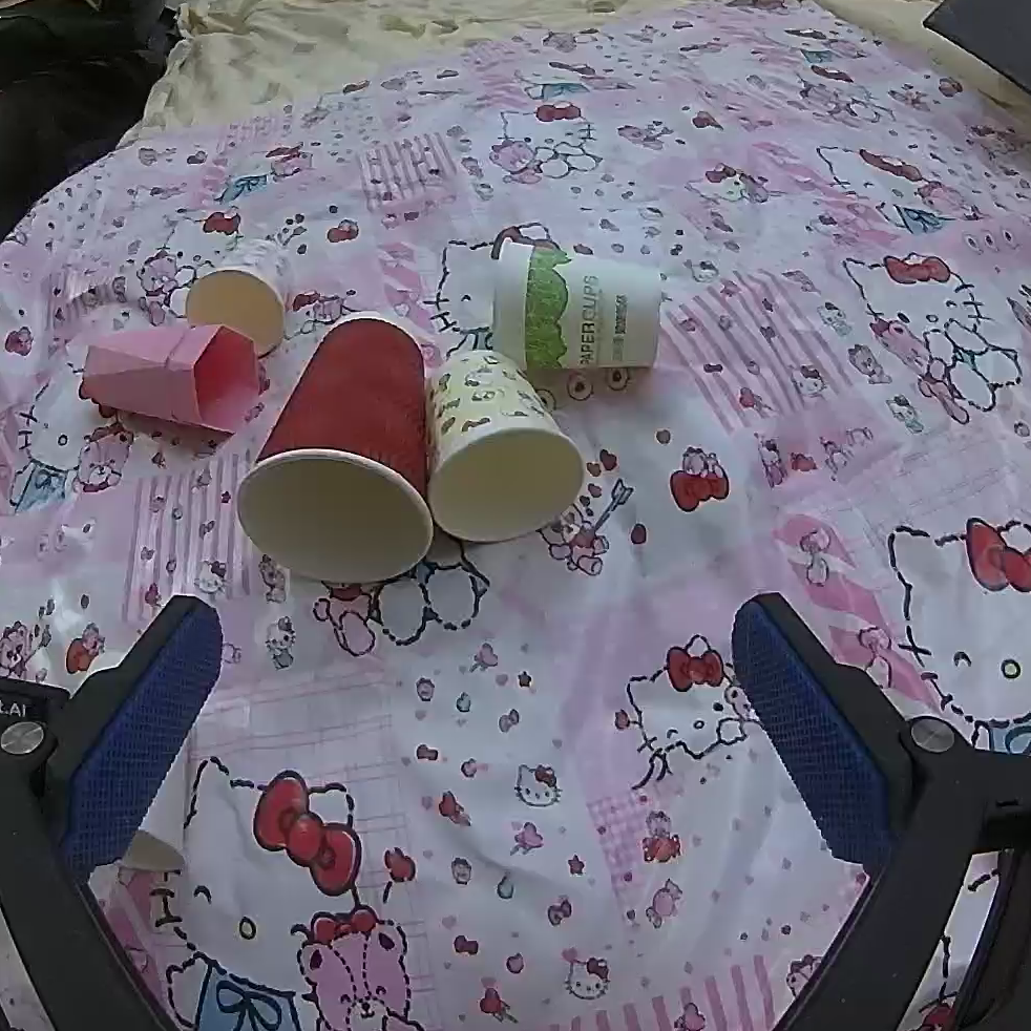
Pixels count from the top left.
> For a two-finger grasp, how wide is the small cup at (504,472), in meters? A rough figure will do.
About 0.06 meters, judging by the image.
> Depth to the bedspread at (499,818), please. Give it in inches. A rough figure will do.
It's 8 inches away.
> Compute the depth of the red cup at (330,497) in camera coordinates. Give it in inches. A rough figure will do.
Maybe 10 inches.
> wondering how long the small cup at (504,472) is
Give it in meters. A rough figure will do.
I'd put the small cup at (504,472) at 0.08 meters.
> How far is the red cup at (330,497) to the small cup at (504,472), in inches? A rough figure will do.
3 inches
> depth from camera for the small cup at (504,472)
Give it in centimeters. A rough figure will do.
It's roughly 27 centimeters from the lens.
